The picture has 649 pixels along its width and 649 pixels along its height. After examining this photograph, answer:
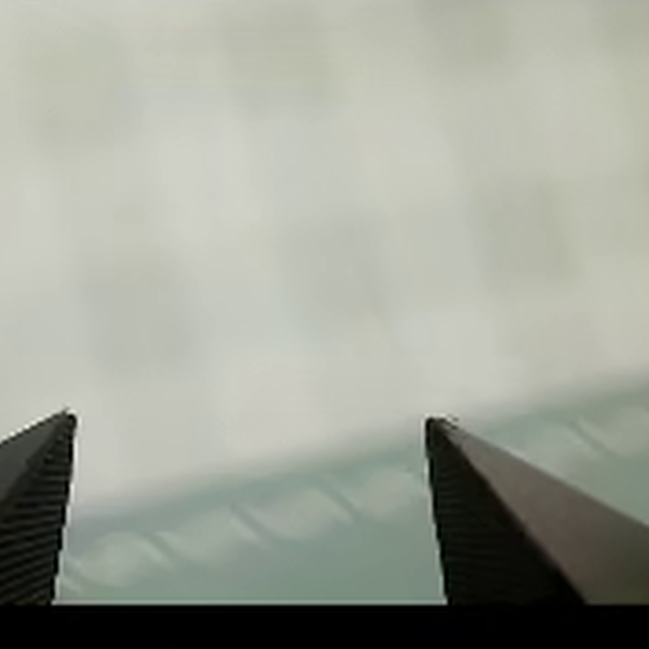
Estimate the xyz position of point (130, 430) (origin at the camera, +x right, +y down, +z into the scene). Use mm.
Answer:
(-69, 38, 309)

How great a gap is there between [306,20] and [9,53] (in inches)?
4.23

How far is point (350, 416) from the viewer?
324mm

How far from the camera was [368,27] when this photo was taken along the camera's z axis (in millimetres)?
329

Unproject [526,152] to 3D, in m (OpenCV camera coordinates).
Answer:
(0.077, -0.066, 0.341)

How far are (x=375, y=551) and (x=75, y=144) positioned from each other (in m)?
0.182

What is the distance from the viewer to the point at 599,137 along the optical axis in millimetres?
347

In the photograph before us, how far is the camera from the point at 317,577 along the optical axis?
1.044 ft

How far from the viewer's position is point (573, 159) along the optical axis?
1.132 ft

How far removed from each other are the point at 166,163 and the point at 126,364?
0.242 feet

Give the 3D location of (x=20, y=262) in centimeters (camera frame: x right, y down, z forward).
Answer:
(-10.7, -2.2, 30.2)

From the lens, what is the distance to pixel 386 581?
0.322m

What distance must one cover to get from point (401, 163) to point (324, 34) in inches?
2.17

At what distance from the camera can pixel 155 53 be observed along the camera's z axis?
310 millimetres

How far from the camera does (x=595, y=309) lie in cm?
34.6

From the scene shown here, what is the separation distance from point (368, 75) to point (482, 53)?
0.046 metres

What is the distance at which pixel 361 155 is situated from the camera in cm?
32.7

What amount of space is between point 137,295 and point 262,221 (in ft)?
0.172
